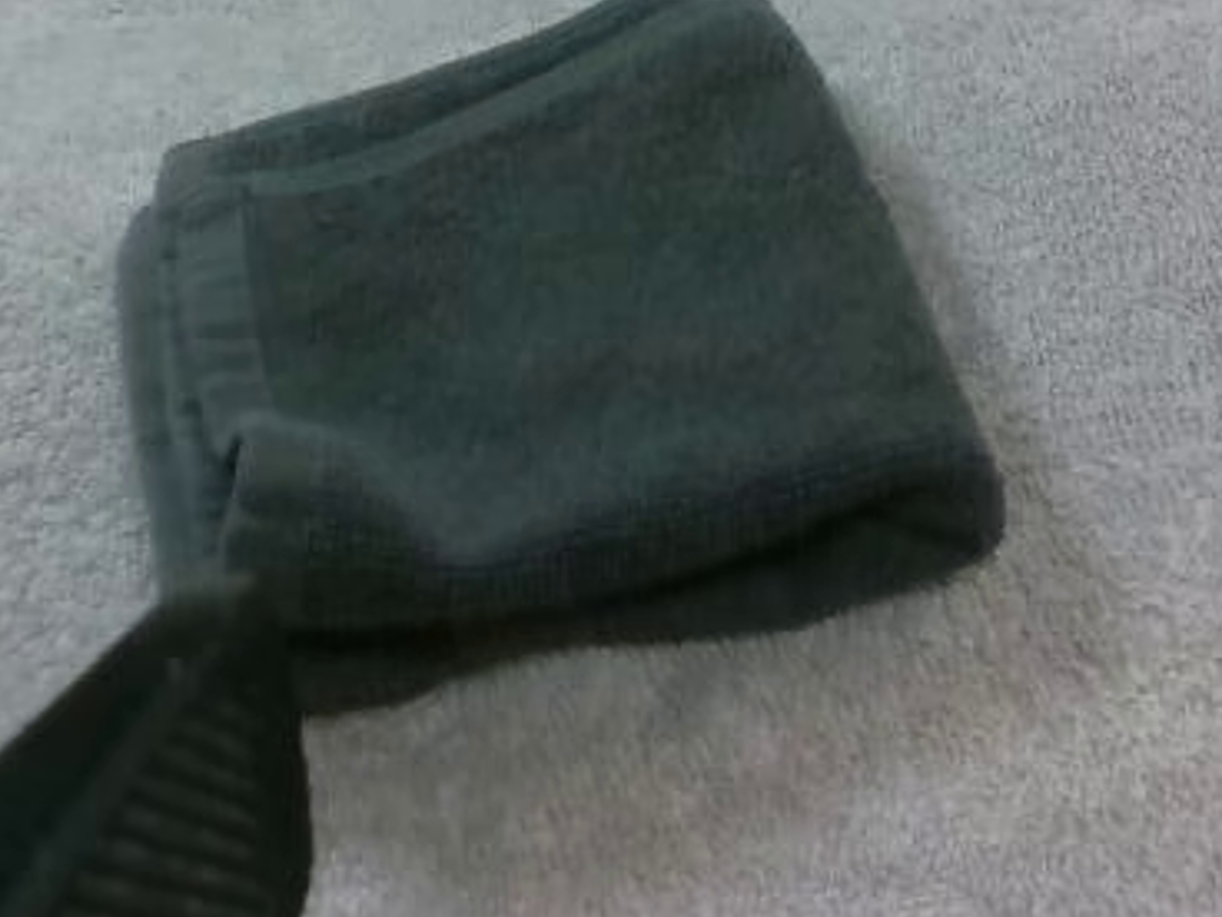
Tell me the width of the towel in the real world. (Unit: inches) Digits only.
6.1

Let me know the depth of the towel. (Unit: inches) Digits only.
15.6

